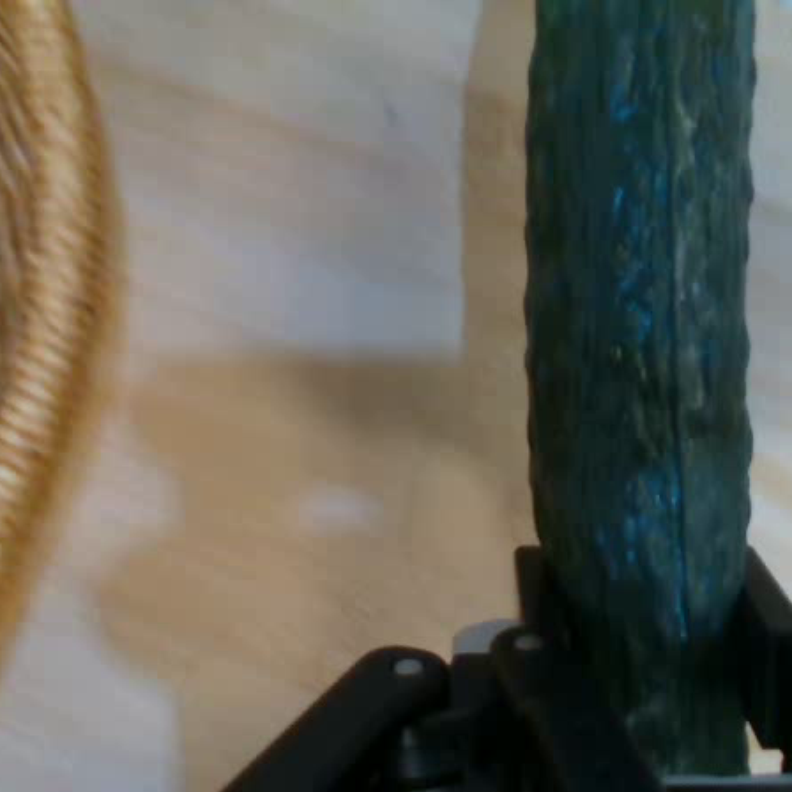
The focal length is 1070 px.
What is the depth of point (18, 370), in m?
0.175
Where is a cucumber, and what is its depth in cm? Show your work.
Pixel: (642, 83)
Endpoints: (528, 385), (744, 387)
Size in pixels = √((744 − 528)² + (387 − 385)²) = 216 px
Actual size ≈ 3.1 cm
Distance from the camera = focal length × actual size / size in pixels = 1070 × 3.1 / 216 = 15.4 cm
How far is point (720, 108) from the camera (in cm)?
14.5
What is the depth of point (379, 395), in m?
0.251
